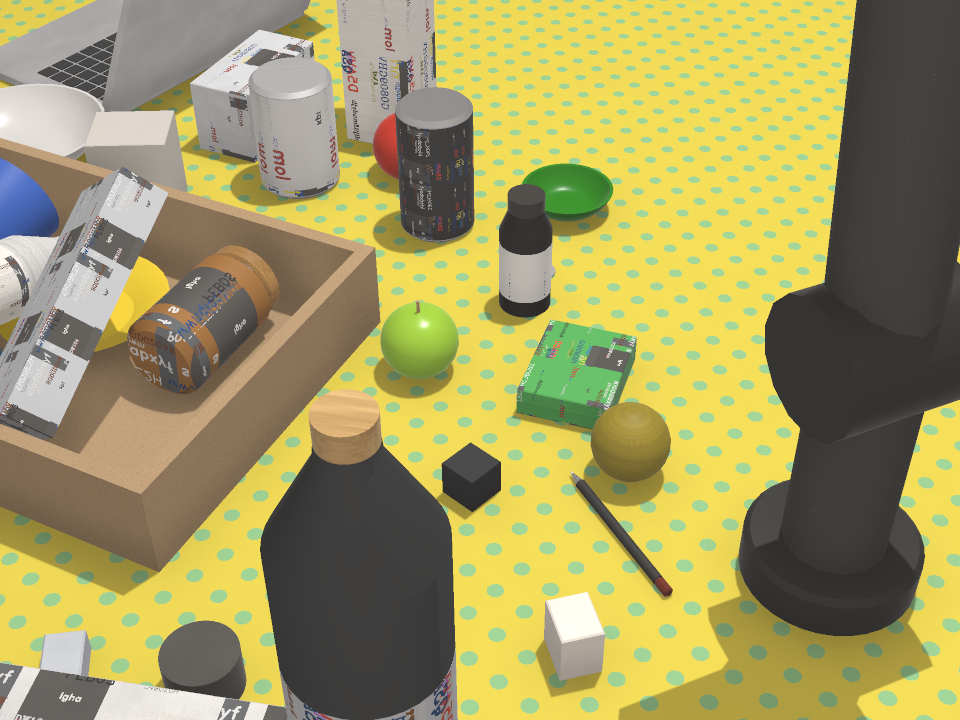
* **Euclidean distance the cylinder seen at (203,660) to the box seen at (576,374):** 361 mm
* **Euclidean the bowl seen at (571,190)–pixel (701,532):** 428 mm
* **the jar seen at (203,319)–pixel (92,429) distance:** 117 mm
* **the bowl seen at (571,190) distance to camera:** 1259 mm
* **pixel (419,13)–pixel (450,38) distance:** 246 mm
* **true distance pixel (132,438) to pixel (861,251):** 556 mm
